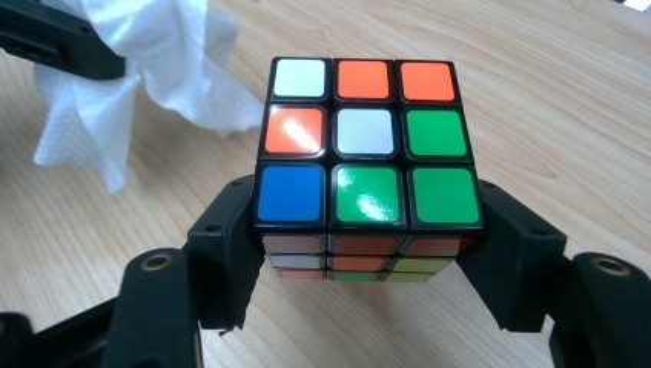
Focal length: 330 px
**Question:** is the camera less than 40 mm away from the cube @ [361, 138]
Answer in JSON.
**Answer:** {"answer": false}

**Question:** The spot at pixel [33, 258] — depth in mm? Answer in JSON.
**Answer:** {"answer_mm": 188}

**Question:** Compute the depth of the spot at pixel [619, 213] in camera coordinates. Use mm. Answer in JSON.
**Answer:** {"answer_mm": 179}

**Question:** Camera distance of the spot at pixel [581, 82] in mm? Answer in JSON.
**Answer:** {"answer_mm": 229}

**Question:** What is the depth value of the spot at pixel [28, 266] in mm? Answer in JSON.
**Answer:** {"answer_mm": 185}

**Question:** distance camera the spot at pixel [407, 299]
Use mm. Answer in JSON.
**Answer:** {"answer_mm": 164}

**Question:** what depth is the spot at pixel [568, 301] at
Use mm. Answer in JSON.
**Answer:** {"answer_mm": 60}

